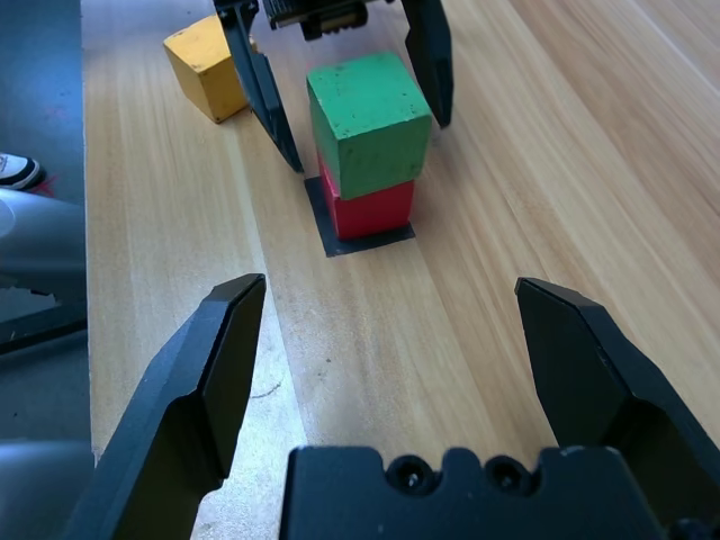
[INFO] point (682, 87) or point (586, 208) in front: point (586, 208)
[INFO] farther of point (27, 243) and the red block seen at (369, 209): point (27, 243)
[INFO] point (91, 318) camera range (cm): 21.7
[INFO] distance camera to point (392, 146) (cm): 17.8
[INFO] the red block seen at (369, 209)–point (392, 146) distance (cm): 4.4
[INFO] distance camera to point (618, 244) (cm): 23.2
